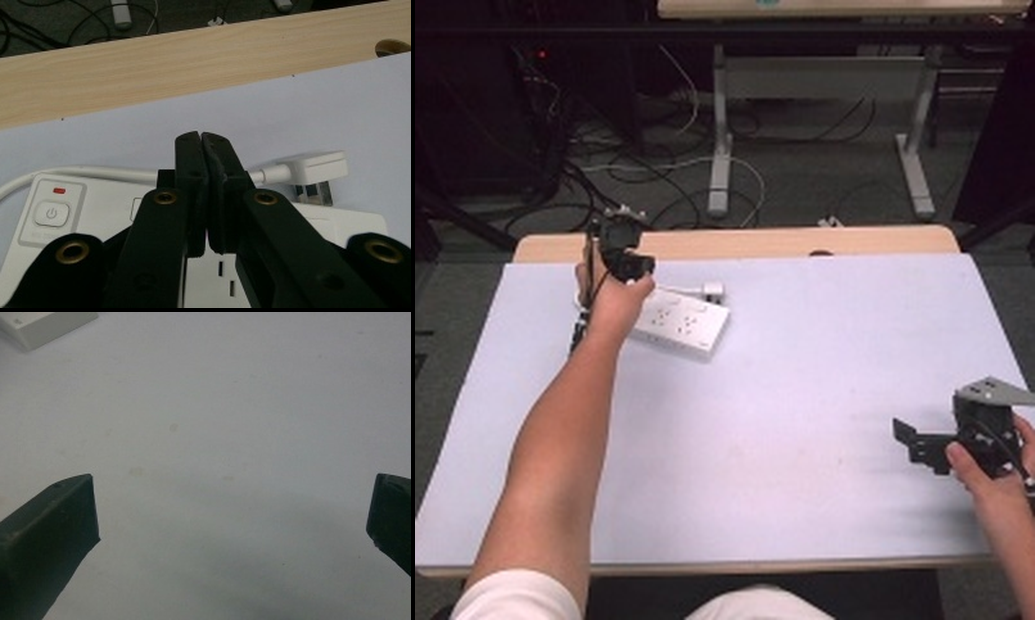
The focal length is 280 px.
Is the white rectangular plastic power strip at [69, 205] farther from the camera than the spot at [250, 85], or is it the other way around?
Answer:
The spot at [250, 85]
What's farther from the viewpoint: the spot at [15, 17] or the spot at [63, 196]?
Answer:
The spot at [15, 17]
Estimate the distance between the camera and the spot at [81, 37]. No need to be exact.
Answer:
109 centimeters
